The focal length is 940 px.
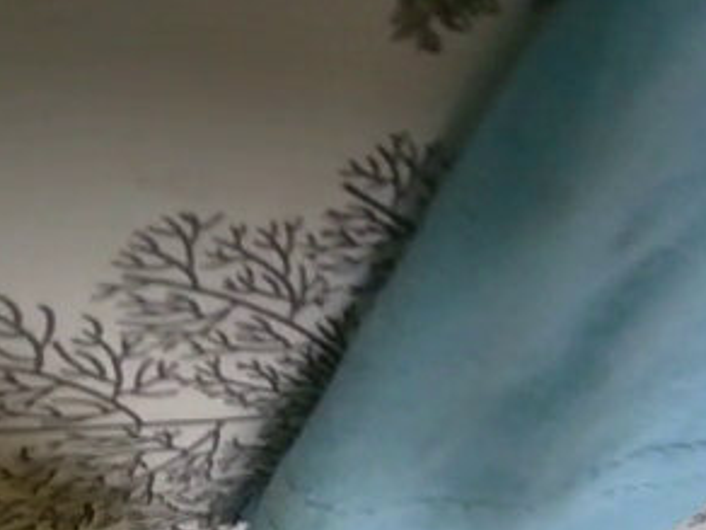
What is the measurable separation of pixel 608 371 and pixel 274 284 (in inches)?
1.30

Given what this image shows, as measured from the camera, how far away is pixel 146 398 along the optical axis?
0.257 feet

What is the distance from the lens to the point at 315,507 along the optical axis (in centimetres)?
9.0

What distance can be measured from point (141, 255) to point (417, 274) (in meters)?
0.022

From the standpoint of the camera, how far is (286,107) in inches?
2.30

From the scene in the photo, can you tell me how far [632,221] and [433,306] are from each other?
1.7 cm

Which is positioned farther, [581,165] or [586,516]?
[586,516]

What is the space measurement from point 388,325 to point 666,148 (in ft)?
0.084

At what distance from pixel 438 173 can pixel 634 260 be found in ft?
0.061

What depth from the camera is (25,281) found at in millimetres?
62

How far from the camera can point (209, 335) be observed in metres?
0.074

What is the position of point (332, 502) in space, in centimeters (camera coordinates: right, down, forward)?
(-0.2, 2.3, 9.0)

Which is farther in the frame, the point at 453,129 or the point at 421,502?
the point at 421,502

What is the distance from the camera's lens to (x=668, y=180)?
6.9 centimetres

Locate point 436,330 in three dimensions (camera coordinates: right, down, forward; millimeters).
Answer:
(7, 5, 77)

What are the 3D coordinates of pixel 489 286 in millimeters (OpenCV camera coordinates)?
(11, 2, 74)

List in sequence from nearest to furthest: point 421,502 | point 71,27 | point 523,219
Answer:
point 71,27, point 523,219, point 421,502

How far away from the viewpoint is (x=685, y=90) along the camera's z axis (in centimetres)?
6.3

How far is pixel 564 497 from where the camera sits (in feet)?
0.328

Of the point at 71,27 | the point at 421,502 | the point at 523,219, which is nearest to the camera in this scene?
the point at 71,27

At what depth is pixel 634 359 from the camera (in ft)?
0.280

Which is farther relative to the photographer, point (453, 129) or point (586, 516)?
point (586, 516)
